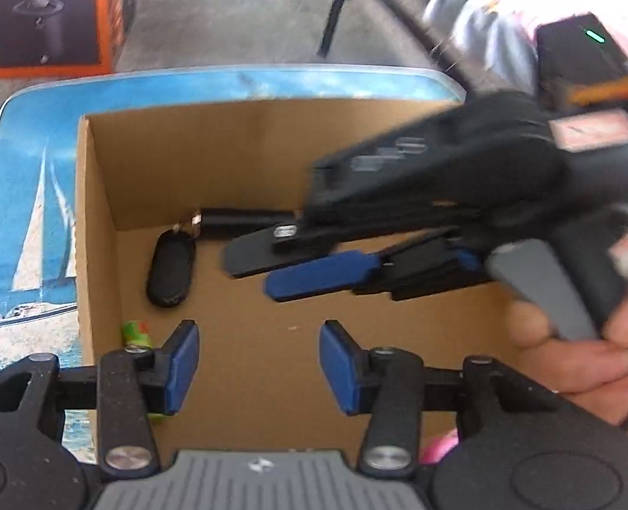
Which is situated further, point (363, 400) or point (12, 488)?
point (363, 400)

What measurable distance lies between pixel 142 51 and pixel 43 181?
1.183m

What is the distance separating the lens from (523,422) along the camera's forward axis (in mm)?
71

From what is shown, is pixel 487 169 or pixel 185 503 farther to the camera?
pixel 487 169

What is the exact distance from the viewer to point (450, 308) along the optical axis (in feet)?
1.171

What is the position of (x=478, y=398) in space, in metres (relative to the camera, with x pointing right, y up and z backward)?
(0.035, -0.030, -0.083)

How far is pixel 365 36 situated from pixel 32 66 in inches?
50.30

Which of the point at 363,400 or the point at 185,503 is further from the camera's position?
the point at 363,400

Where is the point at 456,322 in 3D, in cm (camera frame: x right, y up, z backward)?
(12.0, -5.7, -35.0)

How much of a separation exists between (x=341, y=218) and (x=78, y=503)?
0.110 m

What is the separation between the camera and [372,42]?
5.305 feet

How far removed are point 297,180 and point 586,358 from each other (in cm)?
27.7

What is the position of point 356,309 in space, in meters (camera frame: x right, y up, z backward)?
(0.033, -0.042, -0.336)

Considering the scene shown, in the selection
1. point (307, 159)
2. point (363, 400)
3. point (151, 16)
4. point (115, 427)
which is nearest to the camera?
point (115, 427)

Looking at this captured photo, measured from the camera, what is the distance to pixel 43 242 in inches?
11.89

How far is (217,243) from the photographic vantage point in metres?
0.340

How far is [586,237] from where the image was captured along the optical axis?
0.125 m

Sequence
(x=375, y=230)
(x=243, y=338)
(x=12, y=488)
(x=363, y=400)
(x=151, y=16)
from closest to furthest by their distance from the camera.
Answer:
(x=12, y=488), (x=363, y=400), (x=375, y=230), (x=243, y=338), (x=151, y=16)

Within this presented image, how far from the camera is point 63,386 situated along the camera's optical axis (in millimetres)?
86

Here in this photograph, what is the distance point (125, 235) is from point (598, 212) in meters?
0.316

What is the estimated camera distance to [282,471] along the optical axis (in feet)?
0.199

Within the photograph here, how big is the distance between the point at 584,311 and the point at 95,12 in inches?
51.50

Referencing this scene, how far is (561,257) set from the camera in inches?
5.08
